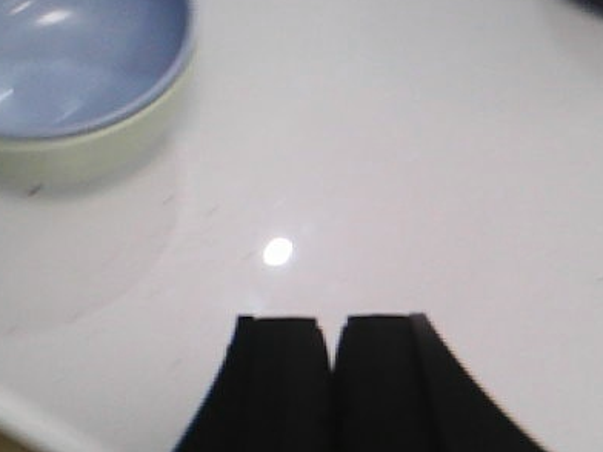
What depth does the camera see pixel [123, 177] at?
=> Roughly 39.4cm.
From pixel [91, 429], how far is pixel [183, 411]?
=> Roughly 3.7cm.
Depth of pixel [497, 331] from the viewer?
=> Roughly 35.6cm.
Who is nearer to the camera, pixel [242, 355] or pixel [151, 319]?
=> Pixel [242, 355].
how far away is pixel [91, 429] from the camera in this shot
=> Roughly 31.7cm.
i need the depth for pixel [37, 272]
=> Roughly 35.8cm.
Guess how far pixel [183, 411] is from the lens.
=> Roughly 32.4cm.
